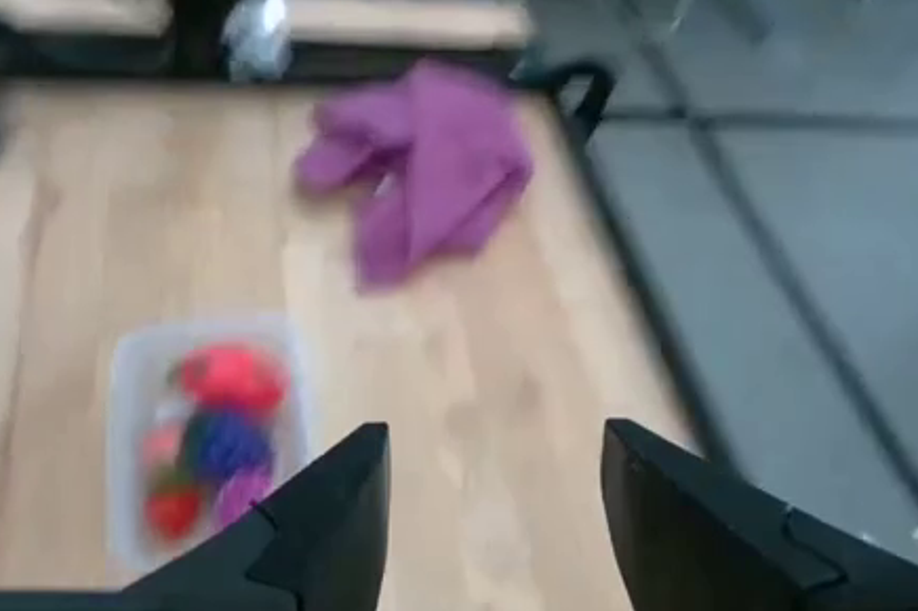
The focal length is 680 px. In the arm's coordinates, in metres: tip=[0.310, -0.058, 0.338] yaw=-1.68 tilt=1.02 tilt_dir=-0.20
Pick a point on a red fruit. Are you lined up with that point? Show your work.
Red fruit: pixel (175, 504)
Where the gripper would land if lowered vertically: below the picture
Offset right in the picture ≈ -0.116 m
Offset up in the picture ≈ 0.115 m
Picture right, in the arm's axes = (cos(yaw), sin(yaw)) = (cos(-1.68), sin(-1.68)) = (-0.109, -0.994)
Picture up, in the arm's axes = (-sin(yaw), cos(yaw)) = (0.994, -0.109)
Move = offset right * picture right + offset up * picture up = -0.116 * (-0.109, -0.994) + 0.115 * (0.994, -0.109) = (0.127, 0.103) m
New position = tip + move = (0.310, -0.058) + (0.127, 0.103) = (0.437, 0.045) m
Length of the move = sqrt(0.127^2 + 0.103^2) = 0.164 m
Lined up (within 0.02 m)? 0.164 >= 0.02, so no
